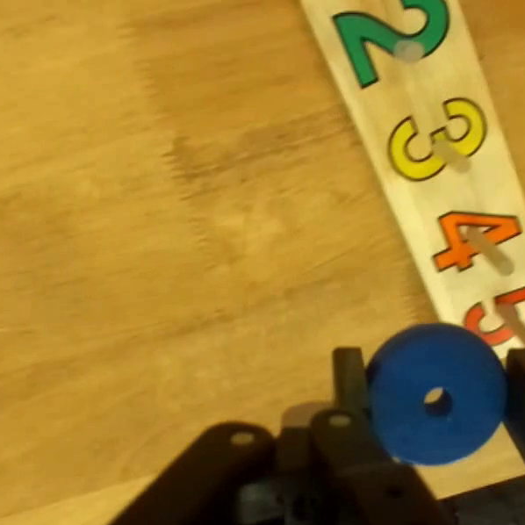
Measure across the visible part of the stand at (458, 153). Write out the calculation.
Real span ≈ 5.5 cm
Edge pixels: (381, 187), (504, 134)
Span in pixels = √((504 − 381)² + (187 − 134)²) = 134 px
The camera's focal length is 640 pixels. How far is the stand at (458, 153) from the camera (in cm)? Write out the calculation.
Distance = focal length × real span ÷ span in pixels = 640 × 5.5 ÷ 134 = 26.3 cm
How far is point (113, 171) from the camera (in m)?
0.26
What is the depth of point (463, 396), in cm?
16.7
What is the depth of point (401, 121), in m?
0.26
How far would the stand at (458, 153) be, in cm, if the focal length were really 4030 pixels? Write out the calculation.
Distance = focal length × real span ÷ span in pixels = 4030 × 5.5 ÷ 134 = 165.4 cm
